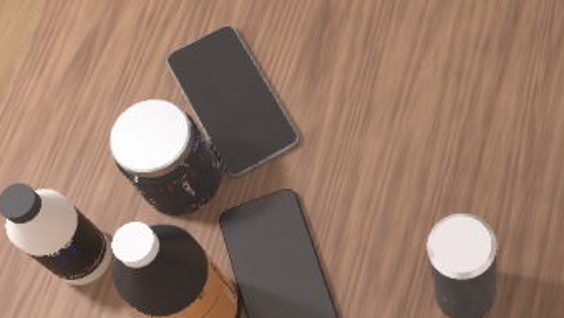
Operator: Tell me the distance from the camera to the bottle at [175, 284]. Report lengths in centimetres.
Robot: 73.2 centimeters.
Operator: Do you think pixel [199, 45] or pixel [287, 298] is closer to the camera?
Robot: Pixel [287, 298].
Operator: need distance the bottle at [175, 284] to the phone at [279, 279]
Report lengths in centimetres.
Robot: 14.9 centimeters.
